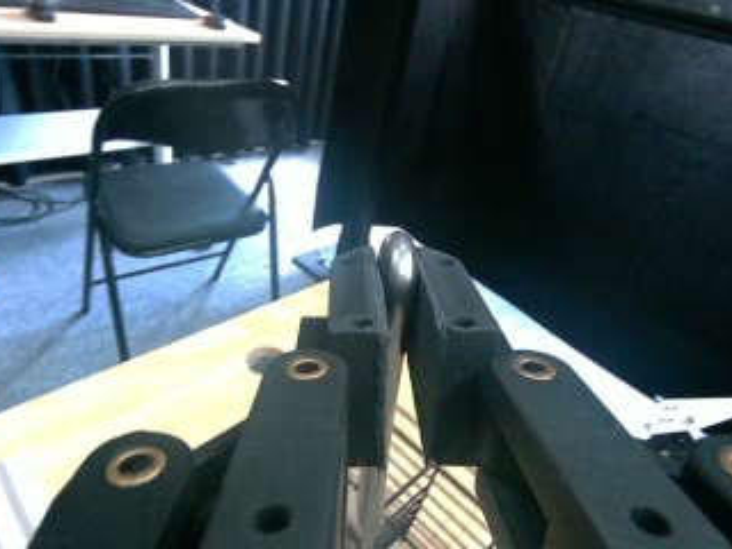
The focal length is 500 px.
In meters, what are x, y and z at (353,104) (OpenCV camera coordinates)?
(-0.039, -0.508, 1.481)

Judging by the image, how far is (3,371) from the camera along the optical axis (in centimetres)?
119.9

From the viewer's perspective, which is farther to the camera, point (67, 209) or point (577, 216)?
point (67, 209)

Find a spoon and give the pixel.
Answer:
[394,261]

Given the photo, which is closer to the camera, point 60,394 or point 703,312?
point 60,394

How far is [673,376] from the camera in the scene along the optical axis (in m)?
1.287

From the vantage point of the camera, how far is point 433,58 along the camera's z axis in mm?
1472

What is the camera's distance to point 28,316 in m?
1.358

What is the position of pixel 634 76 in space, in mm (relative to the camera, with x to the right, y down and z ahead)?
(611, -451, 1151)

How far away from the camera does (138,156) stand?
77.55 inches

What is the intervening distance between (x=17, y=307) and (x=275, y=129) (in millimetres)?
960

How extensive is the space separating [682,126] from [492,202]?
0.533 m

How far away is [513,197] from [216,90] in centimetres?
90.9

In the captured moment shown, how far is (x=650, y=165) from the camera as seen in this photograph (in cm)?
118.3

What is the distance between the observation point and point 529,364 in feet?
0.243

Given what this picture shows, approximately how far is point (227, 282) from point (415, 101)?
837mm

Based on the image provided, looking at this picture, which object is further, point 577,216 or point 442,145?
point 442,145

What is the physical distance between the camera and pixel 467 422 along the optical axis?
82mm
